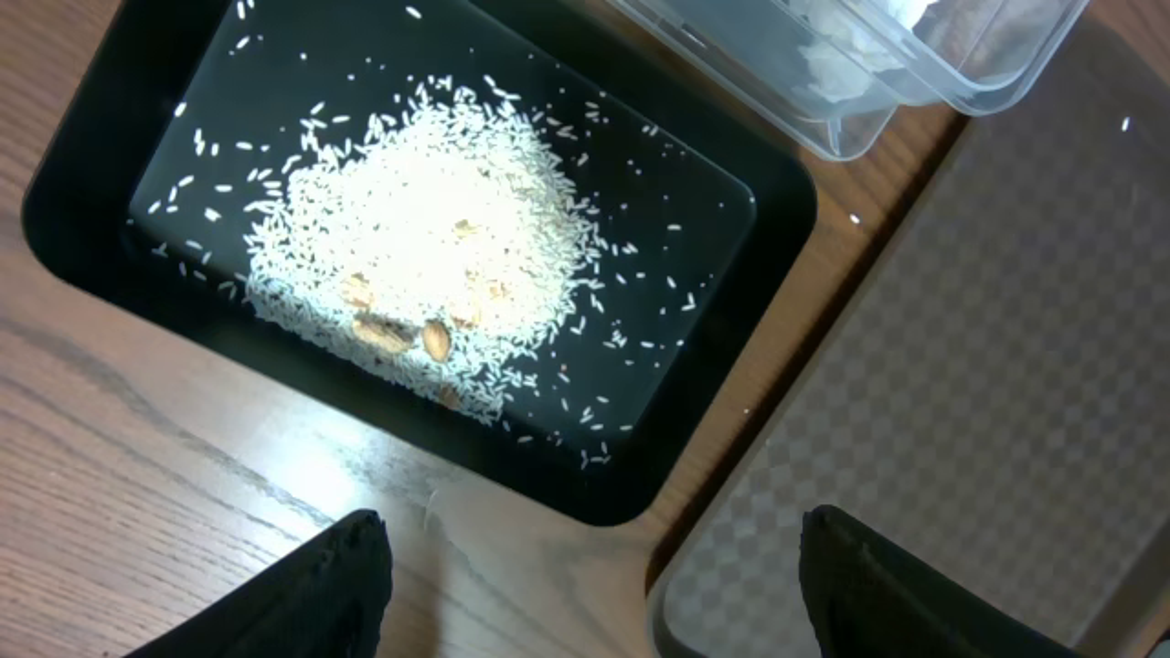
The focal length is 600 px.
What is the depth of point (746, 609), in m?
0.335
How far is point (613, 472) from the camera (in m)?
0.303
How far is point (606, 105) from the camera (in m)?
0.276
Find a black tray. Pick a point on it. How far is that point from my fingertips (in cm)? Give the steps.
Where the fingertips would meet: pixel (584, 540), depth: about 9.5 cm
Black tray: pixel (741, 203), depth: about 29.6 cm
Ahead = object depth - fingertip depth = 29.6 - 9.5 = 20.1 cm
Right of the fingertips: about 7.6 cm
Down from the fingertips: about -9.7 cm
Total distance = sqrt(ahead^2 + right^2 + down^2) = sqrt(20.1^2 + 7.6^2 + (-9.7)^2) = 23.6 cm
